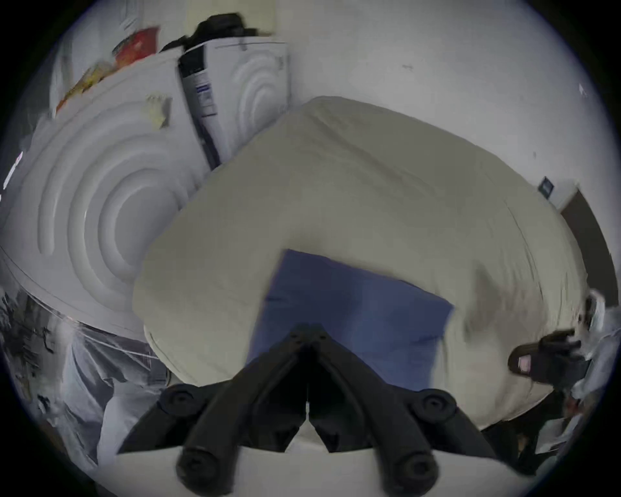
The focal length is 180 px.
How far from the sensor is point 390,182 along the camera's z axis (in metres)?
0.365

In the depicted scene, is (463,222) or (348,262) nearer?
(348,262)

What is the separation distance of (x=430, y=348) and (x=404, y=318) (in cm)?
6.4

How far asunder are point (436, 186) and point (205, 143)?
0.693 m

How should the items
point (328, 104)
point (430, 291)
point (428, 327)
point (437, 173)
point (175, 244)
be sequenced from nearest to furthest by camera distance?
point (428, 327), point (430, 291), point (175, 244), point (437, 173), point (328, 104)

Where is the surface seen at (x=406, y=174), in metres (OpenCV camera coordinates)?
(0.235, -0.185, 0.387)

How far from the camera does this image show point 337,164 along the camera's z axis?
1.279ft

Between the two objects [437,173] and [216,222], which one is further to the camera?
[437,173]

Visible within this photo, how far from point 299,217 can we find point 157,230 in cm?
37.1

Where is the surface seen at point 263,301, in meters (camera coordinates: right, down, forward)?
(-0.064, 0.070, 0.237)

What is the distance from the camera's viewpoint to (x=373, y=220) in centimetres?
30.7

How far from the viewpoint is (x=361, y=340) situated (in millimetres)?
207

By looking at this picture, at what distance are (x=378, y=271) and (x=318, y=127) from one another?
0.495 metres

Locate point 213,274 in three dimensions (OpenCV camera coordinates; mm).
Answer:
(-149, 39, 254)

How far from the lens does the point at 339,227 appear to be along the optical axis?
29.8 cm

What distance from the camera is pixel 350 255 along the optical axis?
0.273 meters

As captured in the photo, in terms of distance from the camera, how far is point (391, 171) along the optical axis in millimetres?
388

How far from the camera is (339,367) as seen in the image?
0.068m

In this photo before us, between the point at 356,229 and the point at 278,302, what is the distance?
0.168 meters

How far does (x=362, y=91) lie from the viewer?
28.38 inches

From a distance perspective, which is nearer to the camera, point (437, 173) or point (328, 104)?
point (437, 173)

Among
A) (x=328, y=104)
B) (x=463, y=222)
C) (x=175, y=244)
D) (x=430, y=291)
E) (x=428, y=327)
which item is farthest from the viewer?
(x=328, y=104)

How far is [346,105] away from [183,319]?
99.2 cm
